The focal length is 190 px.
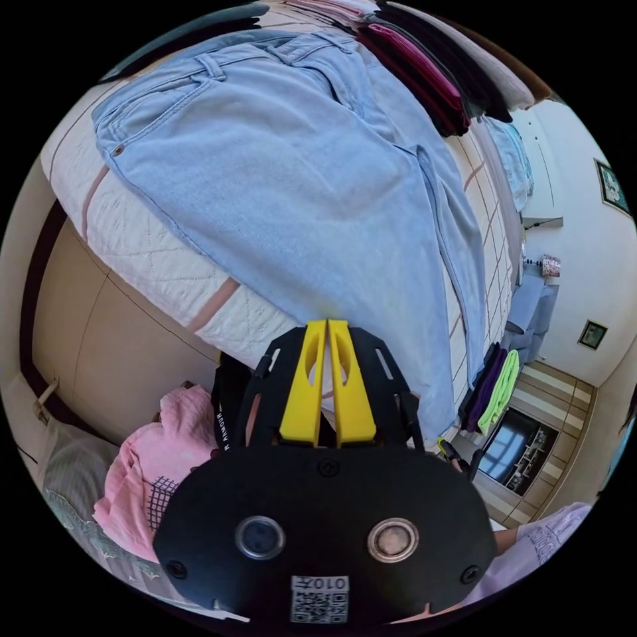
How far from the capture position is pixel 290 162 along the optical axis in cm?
13.9

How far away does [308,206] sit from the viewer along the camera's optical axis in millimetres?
167

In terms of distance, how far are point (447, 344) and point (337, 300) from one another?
0.313m

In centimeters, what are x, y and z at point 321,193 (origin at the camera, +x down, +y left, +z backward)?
(-13.5, 0.1, -16.5)

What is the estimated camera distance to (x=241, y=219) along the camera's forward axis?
14.3 cm

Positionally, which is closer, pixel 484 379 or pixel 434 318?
pixel 434 318

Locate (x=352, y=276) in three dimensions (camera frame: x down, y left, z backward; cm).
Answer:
(-5.5, -3.5, -20.9)

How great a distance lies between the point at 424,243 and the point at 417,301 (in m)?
0.094

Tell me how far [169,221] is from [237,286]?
93 mm

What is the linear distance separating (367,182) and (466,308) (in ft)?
1.409

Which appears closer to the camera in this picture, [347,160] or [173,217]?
[173,217]

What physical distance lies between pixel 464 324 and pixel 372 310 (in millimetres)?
410

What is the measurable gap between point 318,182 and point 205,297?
0.162m

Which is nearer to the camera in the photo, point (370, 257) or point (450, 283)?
point (370, 257)

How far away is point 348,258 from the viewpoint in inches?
7.95

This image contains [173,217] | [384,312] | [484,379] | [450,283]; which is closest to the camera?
[173,217]

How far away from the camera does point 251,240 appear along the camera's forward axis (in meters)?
0.153

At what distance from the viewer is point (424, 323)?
0.301 meters

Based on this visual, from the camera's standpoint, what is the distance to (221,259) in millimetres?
153

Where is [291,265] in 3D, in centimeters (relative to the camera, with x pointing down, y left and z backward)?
(-5.7, 3.0, -17.6)

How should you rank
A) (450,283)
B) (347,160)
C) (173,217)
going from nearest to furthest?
1. (173,217)
2. (347,160)
3. (450,283)

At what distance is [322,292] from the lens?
197mm

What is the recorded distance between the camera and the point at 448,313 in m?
0.378
